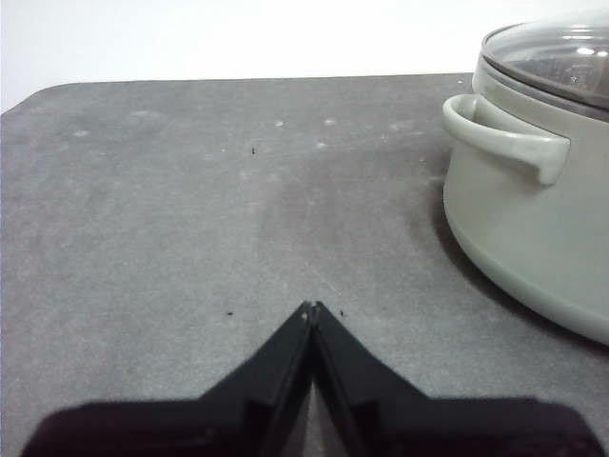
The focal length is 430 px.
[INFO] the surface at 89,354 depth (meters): 0.251
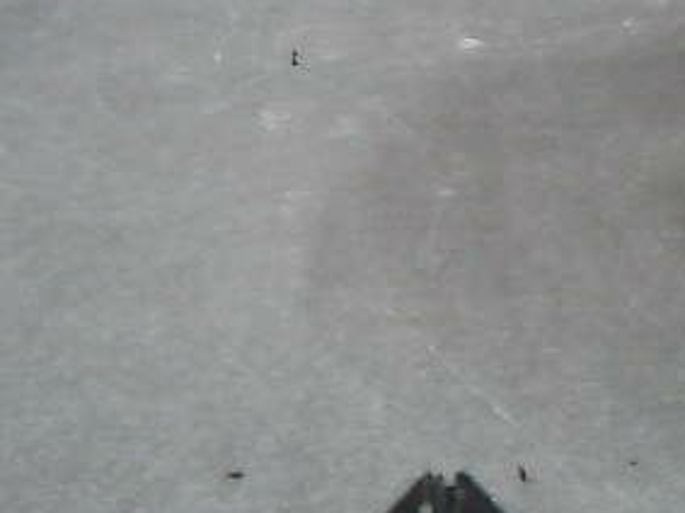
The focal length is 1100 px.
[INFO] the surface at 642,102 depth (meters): 0.431
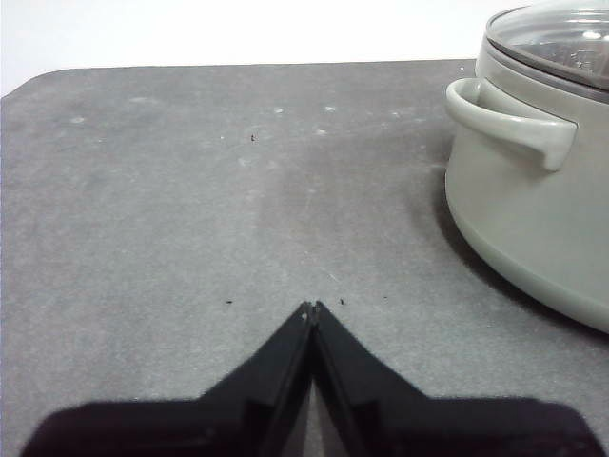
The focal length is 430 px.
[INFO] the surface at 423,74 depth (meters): 0.649
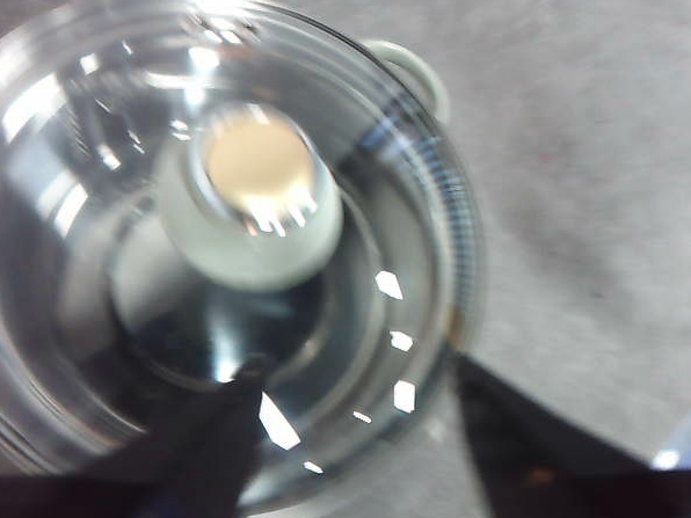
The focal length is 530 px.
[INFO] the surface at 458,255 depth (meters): 0.266
